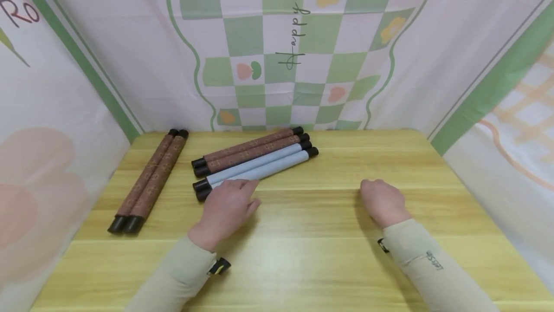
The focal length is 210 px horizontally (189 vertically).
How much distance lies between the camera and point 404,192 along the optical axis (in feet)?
1.873

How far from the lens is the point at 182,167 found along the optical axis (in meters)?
0.623

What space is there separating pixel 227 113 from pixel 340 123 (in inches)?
15.36

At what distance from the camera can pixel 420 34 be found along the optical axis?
1.694 feet

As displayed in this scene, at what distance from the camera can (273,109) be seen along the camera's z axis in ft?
2.176

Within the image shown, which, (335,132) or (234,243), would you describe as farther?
(335,132)

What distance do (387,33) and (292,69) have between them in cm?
22.5

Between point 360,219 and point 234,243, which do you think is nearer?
point 234,243

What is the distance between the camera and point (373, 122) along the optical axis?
2.344 ft

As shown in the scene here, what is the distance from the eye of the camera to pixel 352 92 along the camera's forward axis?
0.610 metres

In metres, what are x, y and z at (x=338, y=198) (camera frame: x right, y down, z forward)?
(0.192, 0.126, 0.554)

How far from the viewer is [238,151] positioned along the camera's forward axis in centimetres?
62.6

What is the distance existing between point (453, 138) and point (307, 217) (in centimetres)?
52.2

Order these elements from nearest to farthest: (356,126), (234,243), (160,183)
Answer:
(234,243) < (160,183) < (356,126)

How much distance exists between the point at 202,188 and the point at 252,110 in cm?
30.9

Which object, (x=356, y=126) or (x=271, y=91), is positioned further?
(x=356, y=126)

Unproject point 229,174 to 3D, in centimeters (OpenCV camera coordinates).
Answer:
(-10.3, 5.7, 57.1)

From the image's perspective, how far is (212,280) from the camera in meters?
0.415

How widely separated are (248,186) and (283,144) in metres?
0.259

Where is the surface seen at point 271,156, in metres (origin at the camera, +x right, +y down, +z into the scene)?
(0.015, 0.002, 0.619)

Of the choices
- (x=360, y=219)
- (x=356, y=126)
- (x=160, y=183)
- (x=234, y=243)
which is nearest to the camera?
(x=234, y=243)

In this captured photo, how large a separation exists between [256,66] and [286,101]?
15.2 cm

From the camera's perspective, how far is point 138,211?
49.2cm
